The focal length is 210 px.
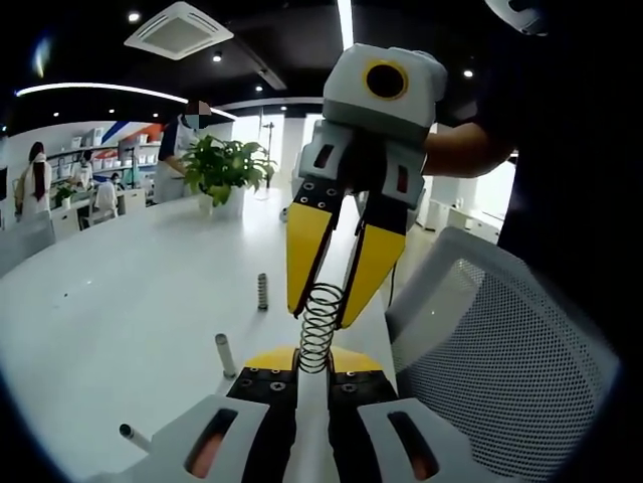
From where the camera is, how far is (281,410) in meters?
0.057

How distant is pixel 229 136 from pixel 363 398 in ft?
20.501

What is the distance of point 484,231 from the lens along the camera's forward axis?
8.762 ft

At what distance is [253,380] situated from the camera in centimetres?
7.3

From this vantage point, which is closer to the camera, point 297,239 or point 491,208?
point 297,239

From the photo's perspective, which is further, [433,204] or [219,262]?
[433,204]

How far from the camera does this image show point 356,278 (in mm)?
84

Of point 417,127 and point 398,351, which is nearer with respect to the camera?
point 417,127

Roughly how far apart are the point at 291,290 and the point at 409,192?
3.25 inches

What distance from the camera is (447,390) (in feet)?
0.497

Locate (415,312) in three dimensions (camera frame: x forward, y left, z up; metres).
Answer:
(0.278, -0.142, -0.090)

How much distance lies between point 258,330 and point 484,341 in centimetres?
26.6

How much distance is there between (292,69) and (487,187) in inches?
180.72

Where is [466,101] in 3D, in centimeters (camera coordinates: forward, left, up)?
(252.4, -283.6, 284.6)

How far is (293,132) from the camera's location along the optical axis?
15.157 ft

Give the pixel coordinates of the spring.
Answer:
(317, 337)

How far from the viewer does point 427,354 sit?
0.217 meters

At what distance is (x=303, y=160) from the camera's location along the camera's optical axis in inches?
4.51
